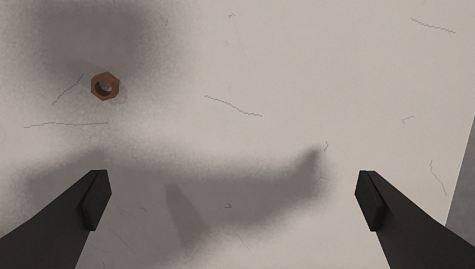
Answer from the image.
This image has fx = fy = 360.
What's the move from fingertips to the nut, per gripper axis? Reply in plain English. -> That's 5.3 cm to the left, 2.2 cm up and 3.0 cm forward.
What is the separation between the fingertips and pixel (x=172, y=130)? Reply in plain English. -> Close to 4.2 cm.
What depth would a depth sensor at the camera report for pixel (x=174, y=24)? Reply in plain English. -> Close to 13.6 cm.
how far is pixel (x=174, y=24) off the gripper centerline, left or right? Reply in plain English. -> Best guess: 2.2 cm to the left.
How should the TCP move, along its own three axes, to reach pixel (x=130, y=79)? Reply in plain English. -> To get to pixel (x=130, y=79): 4.1 cm to the left, 2.6 cm up and 3.3 cm forward.
